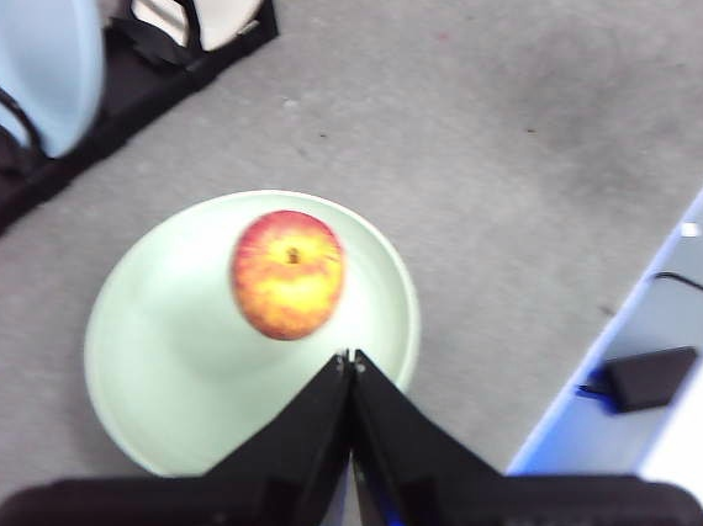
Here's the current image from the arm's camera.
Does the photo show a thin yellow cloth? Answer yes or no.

No.

Can you see the apple? Answer yes or no.

Yes.

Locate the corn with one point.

I don't see the corn anywhere in the frame.

Where in the image can you see a plate?

x=157, y=354

